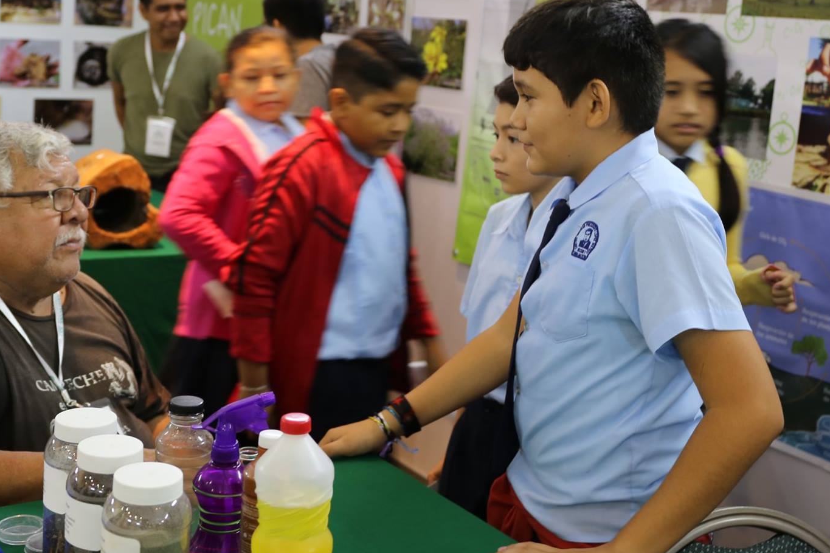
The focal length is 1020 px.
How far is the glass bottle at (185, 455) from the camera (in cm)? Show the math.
Edge pixels: (180, 395), (194, 506)
Physical size ≈ 14.7 cm
Size in the image = √((194 - 180)² + (506 - 395)²) = 112 px
Distance from the camera = focal length · physical size / size in the image = 1020 · 14.7 / 112 = 133.9 cm
